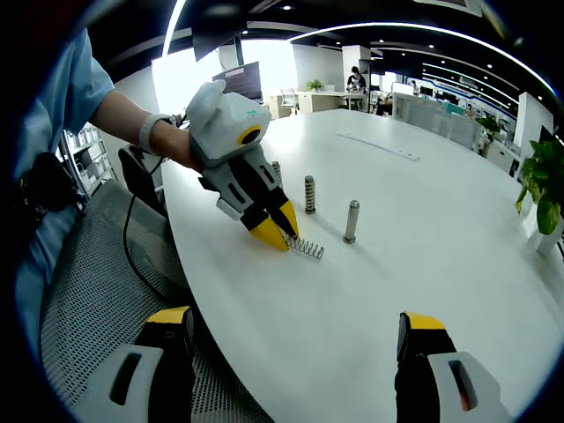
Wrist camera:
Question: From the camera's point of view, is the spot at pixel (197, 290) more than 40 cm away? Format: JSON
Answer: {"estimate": false}

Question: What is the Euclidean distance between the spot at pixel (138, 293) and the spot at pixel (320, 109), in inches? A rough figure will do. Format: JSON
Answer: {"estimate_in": 151}

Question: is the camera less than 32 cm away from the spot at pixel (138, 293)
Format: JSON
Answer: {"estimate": true}

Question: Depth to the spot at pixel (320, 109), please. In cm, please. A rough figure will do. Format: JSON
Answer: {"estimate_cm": 311}

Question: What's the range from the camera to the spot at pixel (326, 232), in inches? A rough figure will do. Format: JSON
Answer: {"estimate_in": 10}

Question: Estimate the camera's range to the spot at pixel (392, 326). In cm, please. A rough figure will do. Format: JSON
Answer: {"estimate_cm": 15}

